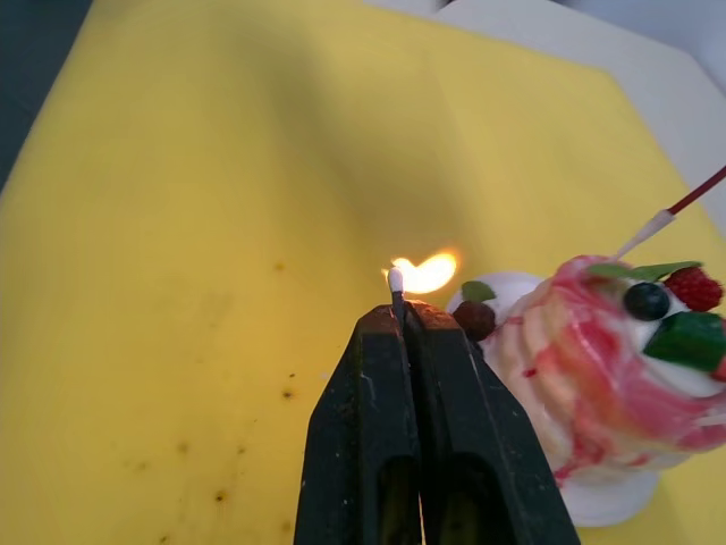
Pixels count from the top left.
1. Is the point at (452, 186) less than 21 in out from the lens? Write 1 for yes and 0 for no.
1
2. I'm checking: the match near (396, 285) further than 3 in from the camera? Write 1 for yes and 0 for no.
1
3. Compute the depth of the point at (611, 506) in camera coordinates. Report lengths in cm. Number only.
18
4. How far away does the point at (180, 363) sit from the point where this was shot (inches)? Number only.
6
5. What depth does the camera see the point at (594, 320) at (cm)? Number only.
16
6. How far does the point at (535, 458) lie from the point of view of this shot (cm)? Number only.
6
